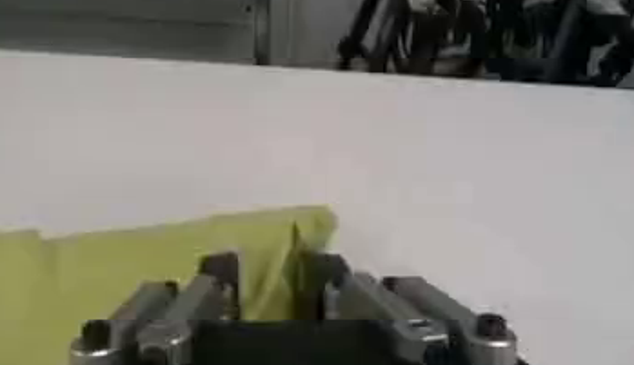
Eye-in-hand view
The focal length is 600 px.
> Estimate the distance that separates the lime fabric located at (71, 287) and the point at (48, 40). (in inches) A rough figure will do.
44 inches.
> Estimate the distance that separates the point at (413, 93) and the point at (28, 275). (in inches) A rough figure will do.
9 inches.
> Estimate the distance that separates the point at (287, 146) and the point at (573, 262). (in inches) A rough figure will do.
5 inches.
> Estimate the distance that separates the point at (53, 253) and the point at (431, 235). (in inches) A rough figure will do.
6 inches.
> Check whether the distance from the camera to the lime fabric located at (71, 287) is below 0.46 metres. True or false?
True.
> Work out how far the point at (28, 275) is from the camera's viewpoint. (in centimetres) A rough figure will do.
22 centimetres.
